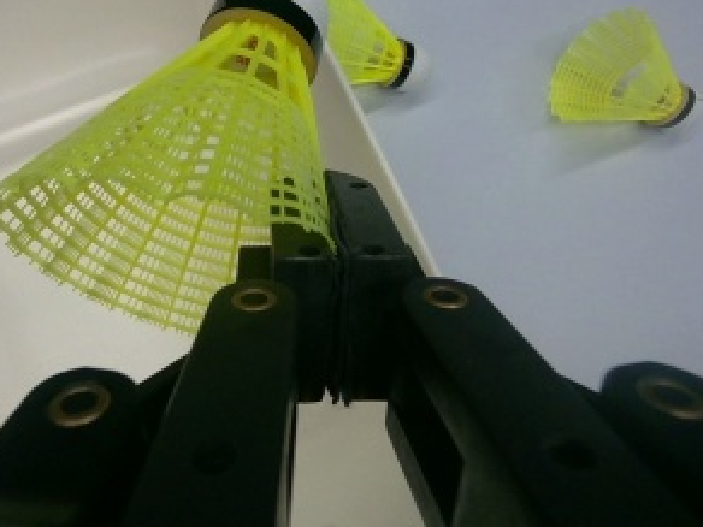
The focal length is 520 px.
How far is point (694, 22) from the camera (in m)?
0.344
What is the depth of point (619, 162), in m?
0.313
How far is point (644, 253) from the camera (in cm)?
30.0
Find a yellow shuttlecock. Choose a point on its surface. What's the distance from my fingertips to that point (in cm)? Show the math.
Where the fingertips would meet: pixel (305, 215), depth ≈ 10.8 cm
Yellow shuttlecock: pixel (617, 83), depth ≈ 30.2 cm
Forward = object depth - fingertip depth = 30.2 - 10.8 = 19.4 cm
Right of the fingertips ≈ 19.0 cm
Down from the fingertips ≈ -8.6 cm
Distance = √(forward² + right² + down²) = √(19.4² + 19.0² + (-8.6)²) = 28.5 cm
